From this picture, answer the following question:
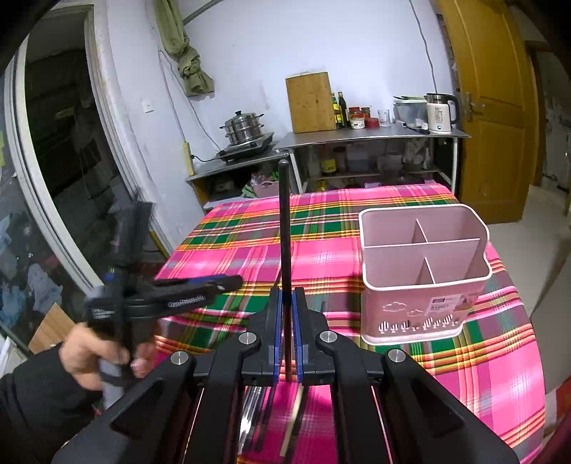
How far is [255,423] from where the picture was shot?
19.3 centimetres

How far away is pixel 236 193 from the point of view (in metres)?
1.51

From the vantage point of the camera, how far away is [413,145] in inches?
48.80

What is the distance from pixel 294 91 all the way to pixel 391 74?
0.73 m

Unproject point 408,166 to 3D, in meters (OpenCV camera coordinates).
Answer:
(0.880, -0.523, 1.321)

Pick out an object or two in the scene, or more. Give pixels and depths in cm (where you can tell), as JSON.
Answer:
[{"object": "kettle", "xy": [441, 112], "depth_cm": 81.9}, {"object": "steamer pot", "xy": [243, 129], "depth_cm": 128.2}, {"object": "cutting board", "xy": [311, 102], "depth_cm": 132.4}, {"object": "black chopstick", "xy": [284, 228], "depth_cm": 10.0}, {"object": "pink divided utensil holder", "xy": [425, 282]}, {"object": "yellow door", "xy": [496, 107]}]

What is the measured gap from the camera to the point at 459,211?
0.681ft

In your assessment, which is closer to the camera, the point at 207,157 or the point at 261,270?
the point at 261,270

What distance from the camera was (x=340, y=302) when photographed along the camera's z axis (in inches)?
12.31

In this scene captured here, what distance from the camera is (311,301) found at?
0.33 meters

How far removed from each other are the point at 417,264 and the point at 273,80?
165.6cm

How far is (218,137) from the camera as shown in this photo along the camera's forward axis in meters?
1.66

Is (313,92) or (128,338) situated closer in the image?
(128,338)

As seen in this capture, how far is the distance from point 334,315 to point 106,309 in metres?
0.28

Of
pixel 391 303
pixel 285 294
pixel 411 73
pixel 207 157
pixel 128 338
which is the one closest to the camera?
pixel 285 294

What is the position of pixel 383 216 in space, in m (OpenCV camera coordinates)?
(0.119, -0.028, 0.244)

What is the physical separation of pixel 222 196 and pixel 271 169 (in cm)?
44.6

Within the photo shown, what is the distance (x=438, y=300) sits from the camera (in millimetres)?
179
